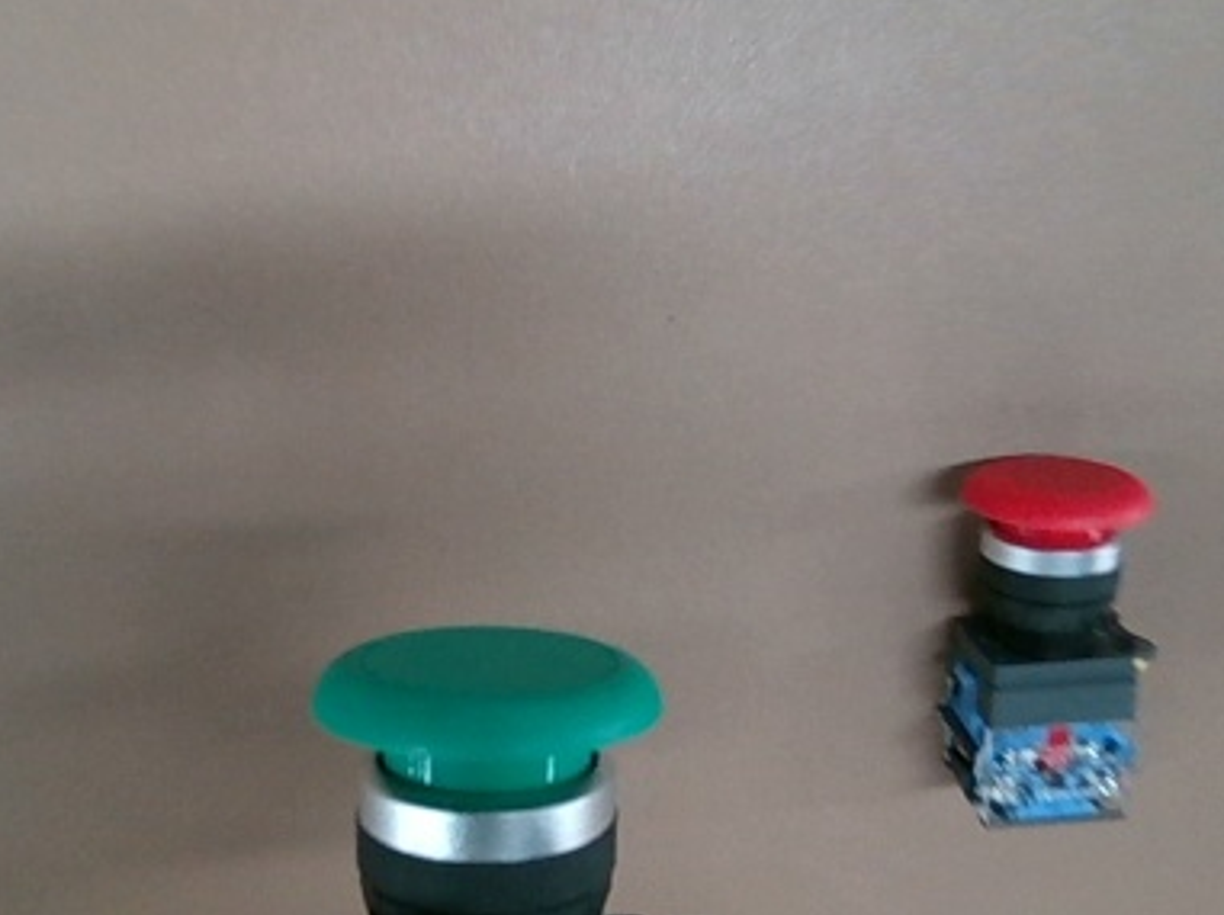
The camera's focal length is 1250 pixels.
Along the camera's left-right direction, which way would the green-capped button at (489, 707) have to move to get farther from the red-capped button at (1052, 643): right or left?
left

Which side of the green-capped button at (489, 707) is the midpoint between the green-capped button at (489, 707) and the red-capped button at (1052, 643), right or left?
right

